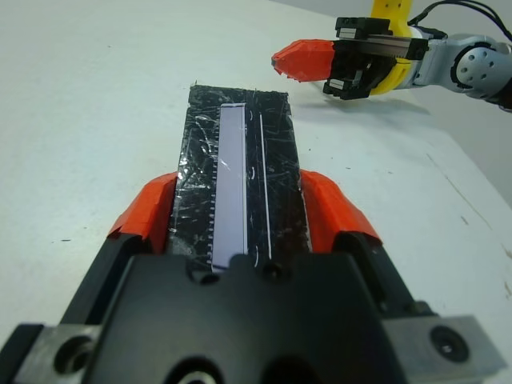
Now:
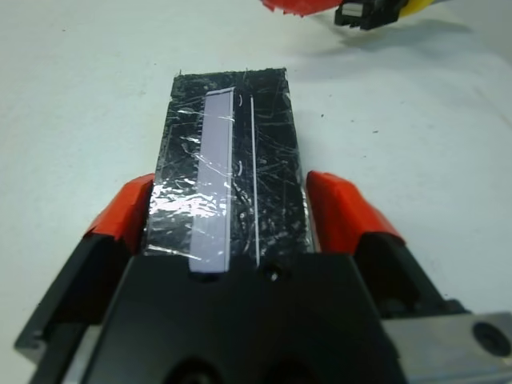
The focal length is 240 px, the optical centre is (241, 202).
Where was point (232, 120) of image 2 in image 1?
[244, 131]
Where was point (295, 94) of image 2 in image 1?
hidden
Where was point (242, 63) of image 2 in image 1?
hidden
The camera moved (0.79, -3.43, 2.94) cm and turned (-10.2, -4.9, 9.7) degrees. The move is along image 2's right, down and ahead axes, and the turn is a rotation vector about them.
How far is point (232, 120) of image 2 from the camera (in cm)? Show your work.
Same point in image 1: (244, 131)
Lens distortion: small
Corrected for the turn = (244, 131) rotated by (10.2, 4.9, -9.7) degrees = (249, 80)
Disparity in y = 80 − 120 = -40 px
Pixels from centre = 80 − 202 = -122 px
Depth = (focal length × move down − pixels from centre × move ahead) / disparity = (240 × (-3.43) − (-122) × 2.94) / (-40) = (-823.2 − (-358.68)) / (-40) = -464.52 / (-40) = 11.6 cm
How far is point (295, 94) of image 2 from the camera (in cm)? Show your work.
Same point in image 1: hidden, so can't triangulate
Depth by eye ≈ 16.4 cm
